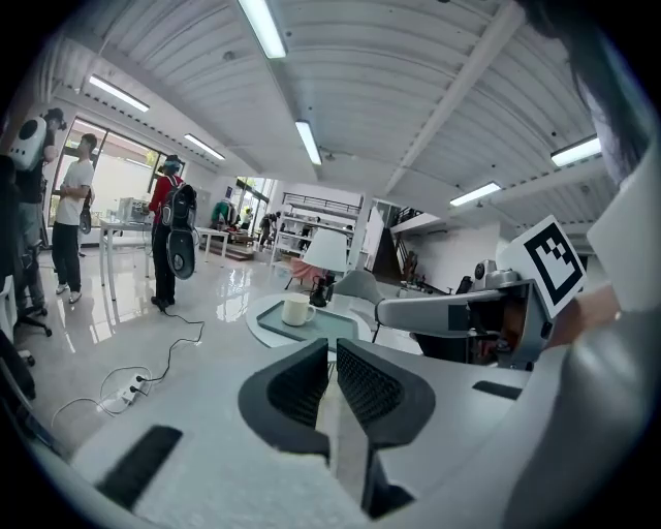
What's the distance from my viewpoint to the surface at <276, 241>, in feet?
Answer:
Approximately 12.5 feet.
Depth-wise, the cup located at <298, 309> or the surface at <253, 154>: which comes first?
Answer:
Should be the cup located at <298, 309>.
Depth estimate for the surface at <406, 201>, please. (Unit: feet)
Answer:
13.1 feet or so.
Which one's further back, the surface at <331, 136> or the surface at <366, 276>?
Answer:
The surface at <331, 136> sits farther back.
Along the viewing direction, how far away is the surface at <398, 162>, in feet?
Answer:
Its depth is about 8.5 feet.
What distance is the surface at <211, 282> from the camera at, in feet?
Answer:
6.9 feet from the camera.
